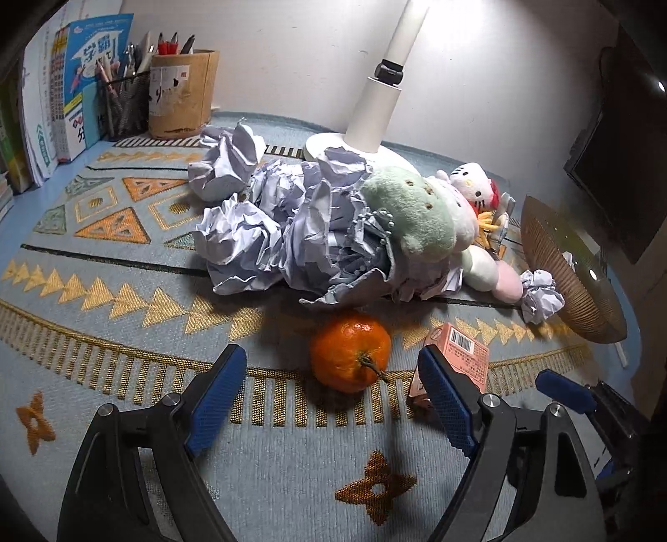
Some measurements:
How far away does the orange sit from the point where this was shot in cm? Tell me briefly.
=> Around 10.8 centimetres.
Jaw opening for the orange in cm? Tell me briefly.
=> 4.0 centimetres or so.
Length of the straight line joining the green plush at (409, 213) and the orange at (349, 353) in cm? Tell me briefly.
=> ~6.5 centimetres
